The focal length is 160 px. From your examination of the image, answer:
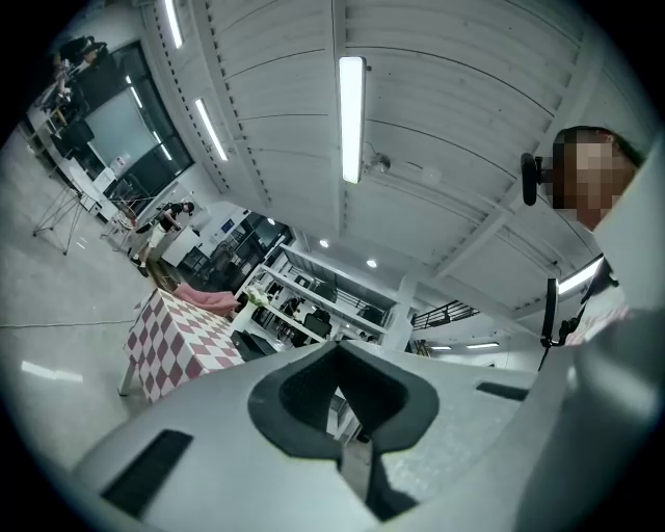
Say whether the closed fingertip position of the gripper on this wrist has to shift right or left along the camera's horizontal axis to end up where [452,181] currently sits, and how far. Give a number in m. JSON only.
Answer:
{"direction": "right", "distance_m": 1.305}

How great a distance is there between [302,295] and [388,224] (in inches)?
70.67

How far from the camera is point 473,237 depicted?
5.348 feet

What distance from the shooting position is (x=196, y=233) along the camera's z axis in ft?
11.66

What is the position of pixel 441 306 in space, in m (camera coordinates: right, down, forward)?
(4.503, 1.751, 5.739)

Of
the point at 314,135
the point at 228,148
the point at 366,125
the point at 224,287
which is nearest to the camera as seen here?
the point at 366,125

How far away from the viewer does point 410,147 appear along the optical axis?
133.4 centimetres

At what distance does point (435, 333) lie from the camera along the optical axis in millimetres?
5284

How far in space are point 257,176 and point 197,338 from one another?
3411mm

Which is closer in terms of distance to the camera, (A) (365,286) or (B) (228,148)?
(A) (365,286)

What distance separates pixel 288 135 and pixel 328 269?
6.787ft

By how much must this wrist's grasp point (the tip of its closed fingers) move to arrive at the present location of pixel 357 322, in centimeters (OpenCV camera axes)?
(31.8, 73.3, 191.9)

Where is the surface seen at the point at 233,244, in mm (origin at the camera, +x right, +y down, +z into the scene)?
(-3794, -747, 5323)

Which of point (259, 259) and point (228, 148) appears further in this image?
point (259, 259)

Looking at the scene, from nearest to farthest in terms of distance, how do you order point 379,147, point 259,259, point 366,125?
point 366,125, point 379,147, point 259,259

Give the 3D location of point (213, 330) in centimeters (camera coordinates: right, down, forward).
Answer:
(-67.2, 37.3, 71.3)

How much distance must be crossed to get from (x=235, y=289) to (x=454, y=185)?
7.63 m

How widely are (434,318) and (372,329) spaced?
570.2 centimetres

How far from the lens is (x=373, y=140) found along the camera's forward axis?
1477mm

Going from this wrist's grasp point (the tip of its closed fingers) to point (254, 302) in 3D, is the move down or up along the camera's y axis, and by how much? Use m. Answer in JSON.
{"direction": "down", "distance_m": 0.211}

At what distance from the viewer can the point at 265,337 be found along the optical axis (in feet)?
6.57

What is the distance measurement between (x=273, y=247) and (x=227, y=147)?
105.81 inches

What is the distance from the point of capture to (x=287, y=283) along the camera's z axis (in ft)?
7.16

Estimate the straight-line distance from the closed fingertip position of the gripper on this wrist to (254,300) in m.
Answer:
1.05

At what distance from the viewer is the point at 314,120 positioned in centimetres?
152.2

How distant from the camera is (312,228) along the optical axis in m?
3.30

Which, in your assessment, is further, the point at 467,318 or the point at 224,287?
the point at 224,287
